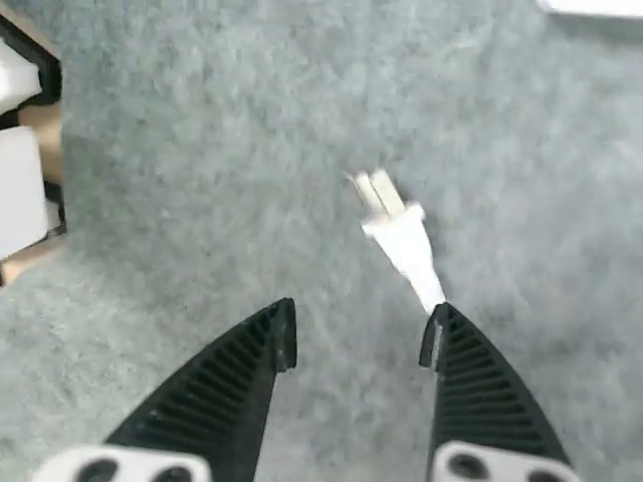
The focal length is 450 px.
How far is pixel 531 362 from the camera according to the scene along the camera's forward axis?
176 mm

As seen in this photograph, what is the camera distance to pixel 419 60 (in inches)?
5.61

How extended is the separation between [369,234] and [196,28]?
0.092m

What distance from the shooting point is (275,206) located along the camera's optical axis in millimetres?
170

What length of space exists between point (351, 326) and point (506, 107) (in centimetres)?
10.0

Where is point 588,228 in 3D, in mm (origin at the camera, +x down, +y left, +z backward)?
(-4, -86, -152)

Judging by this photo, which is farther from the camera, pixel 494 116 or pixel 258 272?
pixel 258 272

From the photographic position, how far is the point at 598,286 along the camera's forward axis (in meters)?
0.159

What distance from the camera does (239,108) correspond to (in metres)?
0.159

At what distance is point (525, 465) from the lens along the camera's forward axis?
0.250 feet

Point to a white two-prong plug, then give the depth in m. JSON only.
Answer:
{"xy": [399, 234], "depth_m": 0.161}

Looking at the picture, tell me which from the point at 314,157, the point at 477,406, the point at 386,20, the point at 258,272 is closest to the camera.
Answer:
the point at 477,406

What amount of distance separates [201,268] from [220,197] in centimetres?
3.3

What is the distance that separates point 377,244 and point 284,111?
5.8 centimetres

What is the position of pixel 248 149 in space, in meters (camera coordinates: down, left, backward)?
(-0.033, 0.030, -0.164)

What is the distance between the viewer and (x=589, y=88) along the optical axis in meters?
0.136

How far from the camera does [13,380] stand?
0.241 meters

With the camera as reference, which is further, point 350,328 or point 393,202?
point 350,328
